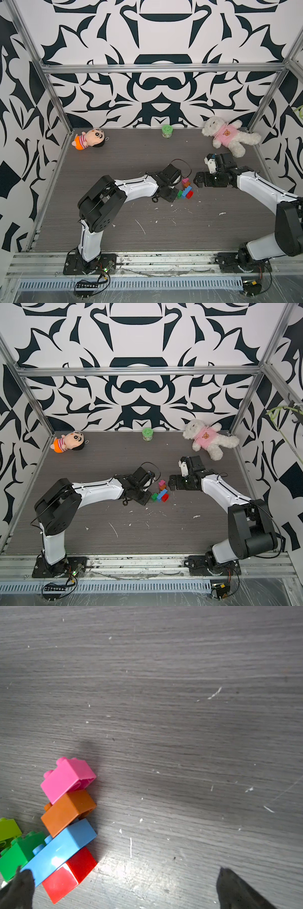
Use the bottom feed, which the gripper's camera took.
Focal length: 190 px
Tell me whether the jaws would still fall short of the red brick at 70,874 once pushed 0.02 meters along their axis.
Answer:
Yep
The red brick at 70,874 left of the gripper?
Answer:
Yep
